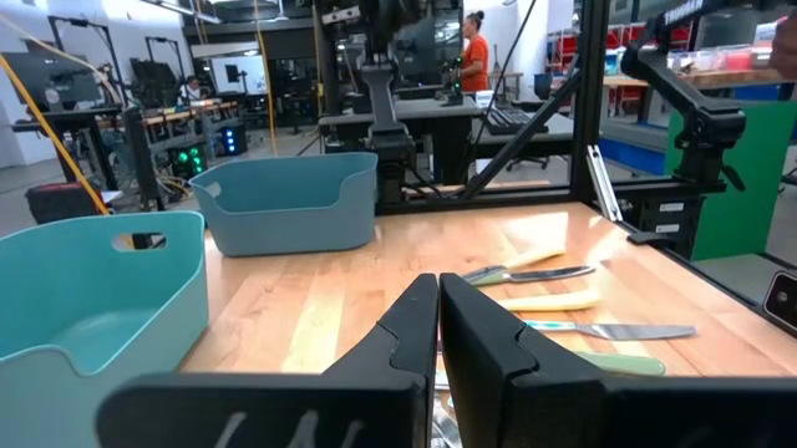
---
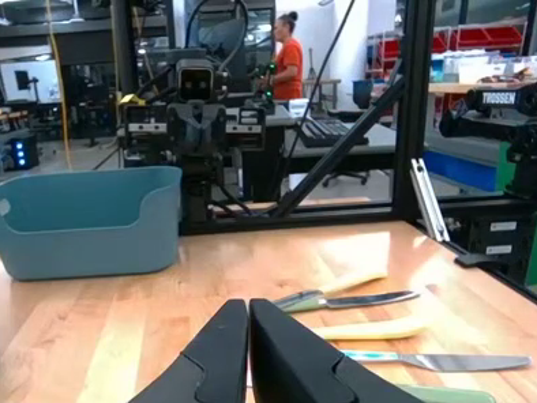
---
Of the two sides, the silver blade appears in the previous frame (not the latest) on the right.
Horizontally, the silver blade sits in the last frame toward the right.
